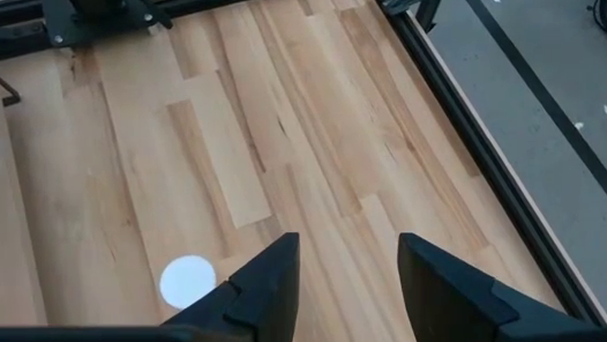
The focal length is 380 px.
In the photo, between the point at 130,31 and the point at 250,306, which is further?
the point at 130,31

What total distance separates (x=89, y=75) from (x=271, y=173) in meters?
0.261

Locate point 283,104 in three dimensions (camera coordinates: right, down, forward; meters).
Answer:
(-0.024, -0.082, 0.470)

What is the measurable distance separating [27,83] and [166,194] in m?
0.230

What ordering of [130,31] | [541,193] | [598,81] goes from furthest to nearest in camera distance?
[598,81]
[541,193]
[130,31]

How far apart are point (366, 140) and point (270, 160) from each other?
0.387 ft

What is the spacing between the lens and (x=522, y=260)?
0.402 metres

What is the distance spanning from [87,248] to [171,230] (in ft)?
0.277

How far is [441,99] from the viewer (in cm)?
47.8

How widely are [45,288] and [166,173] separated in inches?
6.26

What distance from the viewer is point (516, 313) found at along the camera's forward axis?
5.9 cm

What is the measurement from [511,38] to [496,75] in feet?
0.798

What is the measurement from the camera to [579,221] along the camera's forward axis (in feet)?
4.323

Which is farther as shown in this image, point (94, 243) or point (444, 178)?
point (444, 178)

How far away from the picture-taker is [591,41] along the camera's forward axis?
1687 millimetres

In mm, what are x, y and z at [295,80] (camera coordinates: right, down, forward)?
(-9, -116, 485)

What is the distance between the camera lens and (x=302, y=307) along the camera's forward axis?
0.373 meters

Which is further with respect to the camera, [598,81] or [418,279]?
[598,81]

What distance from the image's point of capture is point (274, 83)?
482mm

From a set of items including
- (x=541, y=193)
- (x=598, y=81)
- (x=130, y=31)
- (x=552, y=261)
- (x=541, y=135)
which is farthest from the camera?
(x=598, y=81)

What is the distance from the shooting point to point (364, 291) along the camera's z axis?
0.382m

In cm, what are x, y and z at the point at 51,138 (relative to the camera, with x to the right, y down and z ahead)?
(-28.7, -3.7, 43.7)

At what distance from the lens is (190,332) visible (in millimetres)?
35
